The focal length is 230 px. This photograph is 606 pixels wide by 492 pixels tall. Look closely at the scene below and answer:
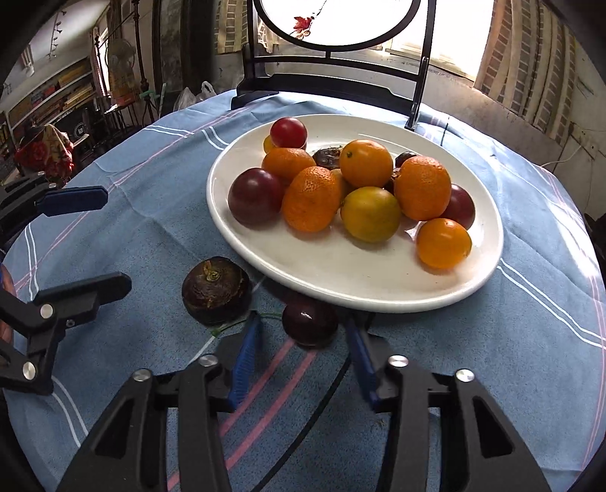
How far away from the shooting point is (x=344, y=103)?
39.5 centimetres

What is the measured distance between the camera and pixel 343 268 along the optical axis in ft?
0.480

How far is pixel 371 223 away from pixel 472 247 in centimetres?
8.9

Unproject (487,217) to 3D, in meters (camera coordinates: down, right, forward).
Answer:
(-0.035, 0.159, 0.155)

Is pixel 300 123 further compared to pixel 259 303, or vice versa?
pixel 300 123

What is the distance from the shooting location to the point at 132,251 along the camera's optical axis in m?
0.152

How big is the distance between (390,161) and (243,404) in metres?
0.173

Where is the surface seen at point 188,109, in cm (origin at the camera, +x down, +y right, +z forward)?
(-31.3, -24.6, 37.5)

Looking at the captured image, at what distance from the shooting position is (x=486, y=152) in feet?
1.060

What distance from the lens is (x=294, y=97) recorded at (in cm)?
40.3

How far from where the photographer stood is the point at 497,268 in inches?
6.07

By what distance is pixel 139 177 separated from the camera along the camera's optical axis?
206mm

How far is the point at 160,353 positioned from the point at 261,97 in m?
0.530

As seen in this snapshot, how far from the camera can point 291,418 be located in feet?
0.318

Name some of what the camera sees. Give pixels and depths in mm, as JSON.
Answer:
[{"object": "small dark plum", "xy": [310, 321], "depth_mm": 108}, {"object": "large dark plum", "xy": [256, 197], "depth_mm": 142}, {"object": "white plate", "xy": [489, 261], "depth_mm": 119}, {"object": "red tomato", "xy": [289, 133], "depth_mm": 168}, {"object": "small orange fruit", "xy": [444, 243], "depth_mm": 126}, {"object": "dried stem cap", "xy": [216, 290], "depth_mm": 118}]

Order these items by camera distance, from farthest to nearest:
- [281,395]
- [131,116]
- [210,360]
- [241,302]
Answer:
[131,116] → [241,302] → [281,395] → [210,360]

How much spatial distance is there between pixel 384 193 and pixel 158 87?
2020 millimetres

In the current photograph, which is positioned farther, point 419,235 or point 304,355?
point 419,235
